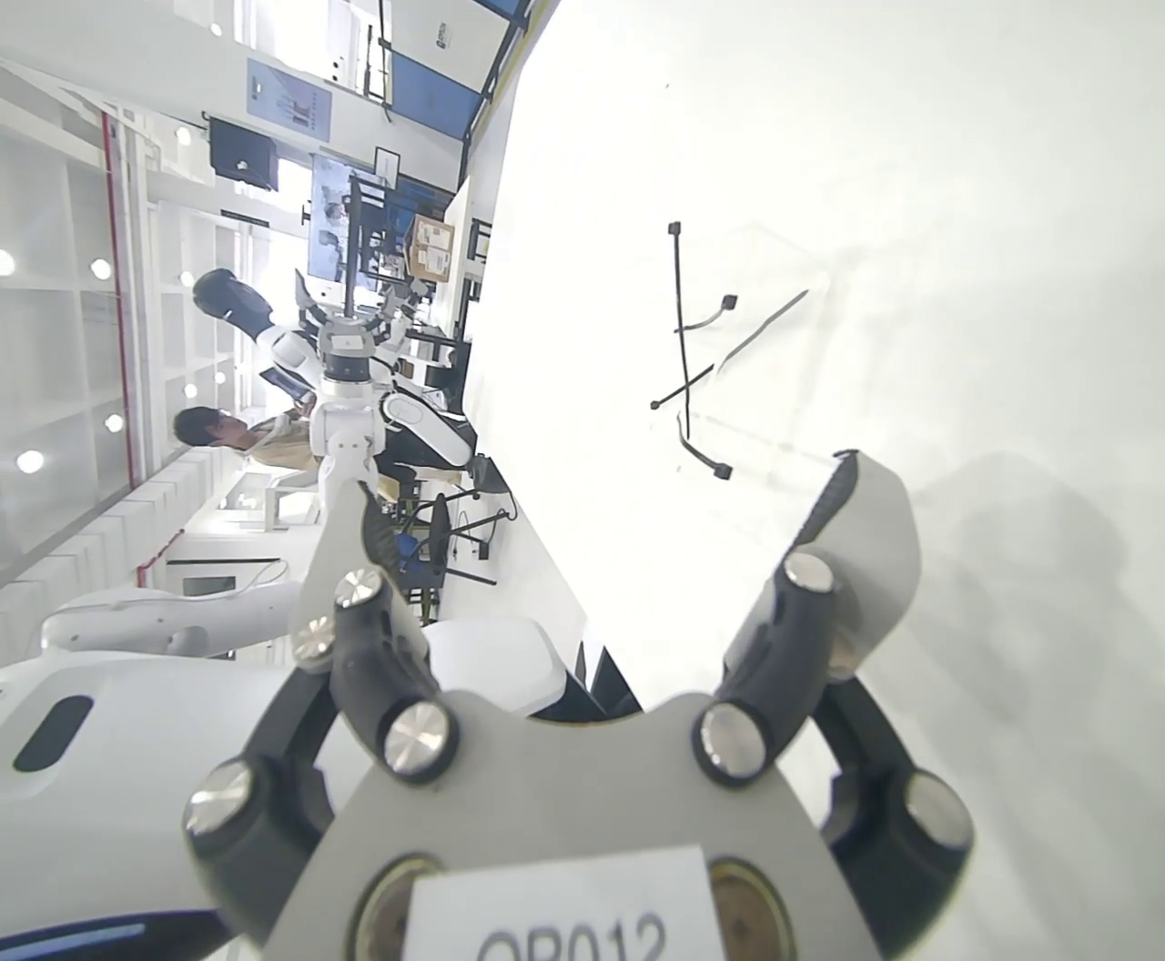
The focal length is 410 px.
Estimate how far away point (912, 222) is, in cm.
13.2
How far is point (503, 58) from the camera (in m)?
3.389
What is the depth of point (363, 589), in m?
0.082
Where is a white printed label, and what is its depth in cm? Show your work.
Location: (644, 905)
Edges: (411, 903), (713, 903)
Apparent size = 713 - 411 = 302 px
True size ≈ 3.2 cm
Distance from the camera = focal length · true size / apparent size = 410 · 3.2 / 302 = 4.3 cm
